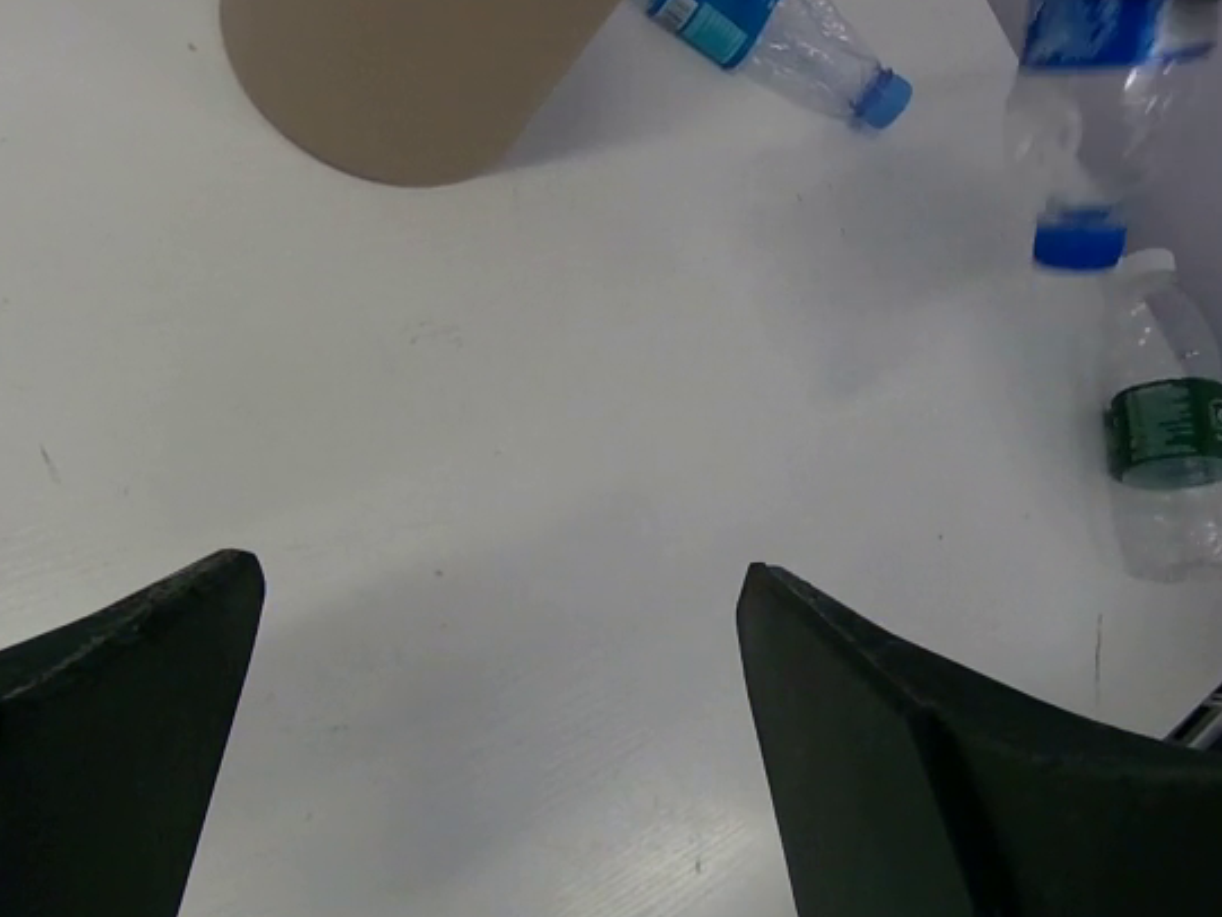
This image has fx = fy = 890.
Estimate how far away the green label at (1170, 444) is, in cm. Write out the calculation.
Physical size ~ 6.9 cm
Endpoints: (1163, 383), (1176, 486)
Size in pixels = sqrt((1176 - 1163)**2 + (486 - 383)**2) = 104 px
Depth = focal length * physical size / size in pixels = 890 * 6.9 / 104 = 59.0 cm
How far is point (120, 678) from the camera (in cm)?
10.1
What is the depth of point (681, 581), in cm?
43.9
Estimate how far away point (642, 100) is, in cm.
51.1
